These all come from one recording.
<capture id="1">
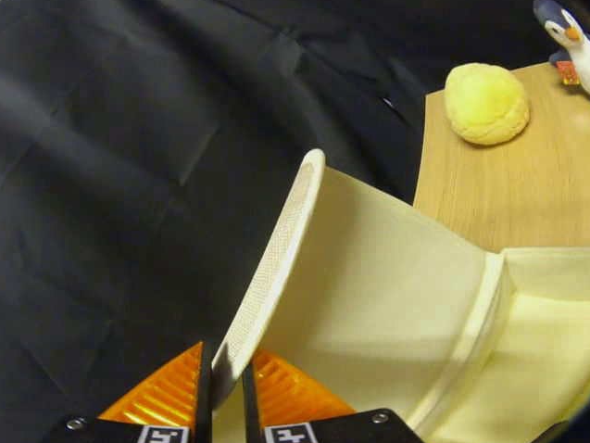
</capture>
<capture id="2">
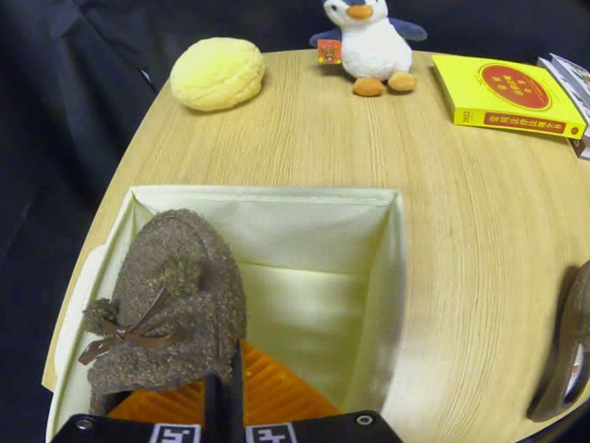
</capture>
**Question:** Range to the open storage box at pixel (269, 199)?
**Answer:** It's 7.5 inches away.

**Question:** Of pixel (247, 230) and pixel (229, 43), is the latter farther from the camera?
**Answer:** yes

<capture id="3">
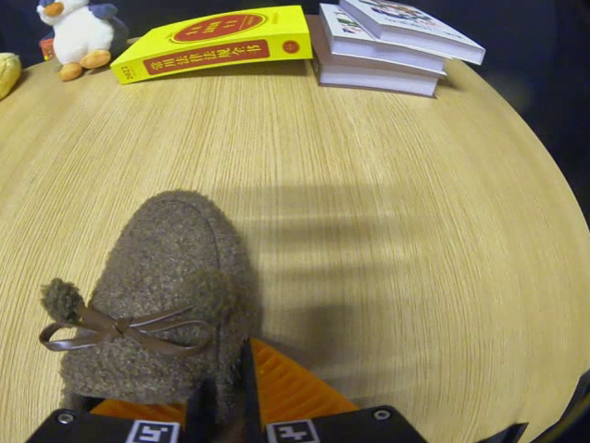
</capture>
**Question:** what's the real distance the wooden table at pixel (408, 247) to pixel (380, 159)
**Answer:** The distance is about 3.7 inches.

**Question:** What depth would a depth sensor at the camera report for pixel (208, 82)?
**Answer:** About 12.5 inches from the camera.

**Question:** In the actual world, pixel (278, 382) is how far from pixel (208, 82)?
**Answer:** 13.8 inches or so.

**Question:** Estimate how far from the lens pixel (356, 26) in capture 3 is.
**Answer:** It's about 11.7 inches away.

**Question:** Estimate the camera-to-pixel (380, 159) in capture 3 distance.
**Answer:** It's roughly 10.0 inches from the lens.

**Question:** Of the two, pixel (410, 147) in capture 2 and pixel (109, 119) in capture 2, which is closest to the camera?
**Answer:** Pixel (410, 147) in capture 2 is closer to the camera.

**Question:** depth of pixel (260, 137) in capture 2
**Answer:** Approximately 17.0 inches.

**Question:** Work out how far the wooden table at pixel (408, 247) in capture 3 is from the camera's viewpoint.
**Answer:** Estimated at 8.1 inches.

